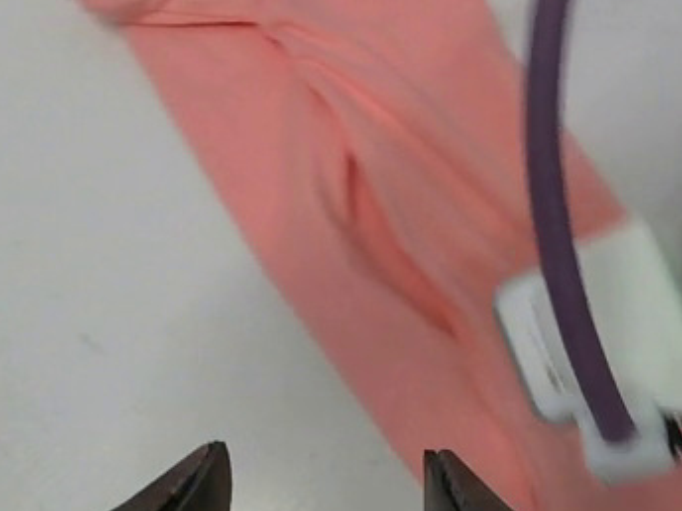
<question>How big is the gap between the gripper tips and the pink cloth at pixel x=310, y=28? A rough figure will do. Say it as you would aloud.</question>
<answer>thirty-three centimetres</answer>
